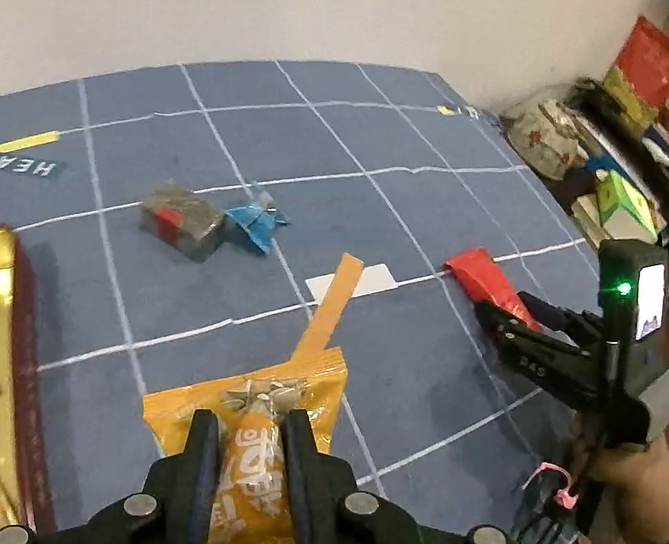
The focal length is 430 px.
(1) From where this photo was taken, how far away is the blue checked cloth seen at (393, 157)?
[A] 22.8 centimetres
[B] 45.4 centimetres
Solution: B
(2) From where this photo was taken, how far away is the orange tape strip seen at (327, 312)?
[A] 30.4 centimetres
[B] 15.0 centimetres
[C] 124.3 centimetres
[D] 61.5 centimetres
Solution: A
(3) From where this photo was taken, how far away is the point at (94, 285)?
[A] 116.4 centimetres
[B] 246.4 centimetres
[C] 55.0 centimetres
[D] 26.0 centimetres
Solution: D
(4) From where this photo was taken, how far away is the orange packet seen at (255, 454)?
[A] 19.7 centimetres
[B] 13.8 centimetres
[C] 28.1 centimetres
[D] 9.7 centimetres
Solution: D
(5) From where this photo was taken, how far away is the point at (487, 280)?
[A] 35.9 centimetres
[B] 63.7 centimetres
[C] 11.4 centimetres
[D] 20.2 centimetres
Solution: A
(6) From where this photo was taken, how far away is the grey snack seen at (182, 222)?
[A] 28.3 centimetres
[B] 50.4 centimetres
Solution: A
